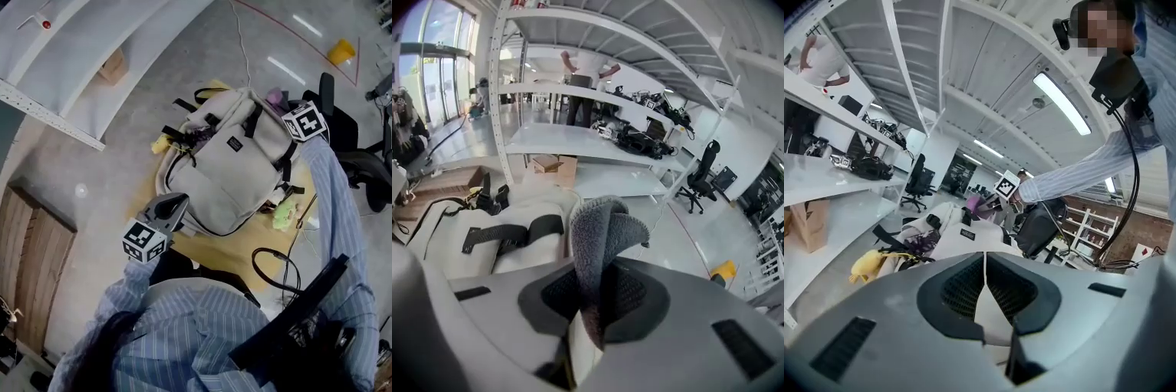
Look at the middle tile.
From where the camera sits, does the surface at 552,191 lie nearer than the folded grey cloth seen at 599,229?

No.

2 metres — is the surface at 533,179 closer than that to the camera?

Yes.

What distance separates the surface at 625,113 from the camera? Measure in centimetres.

353.4 centimetres.

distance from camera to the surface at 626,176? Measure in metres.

1.561 metres.

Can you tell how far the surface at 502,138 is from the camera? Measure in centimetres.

58.9 centimetres.

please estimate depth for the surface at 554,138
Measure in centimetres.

83.7 centimetres.

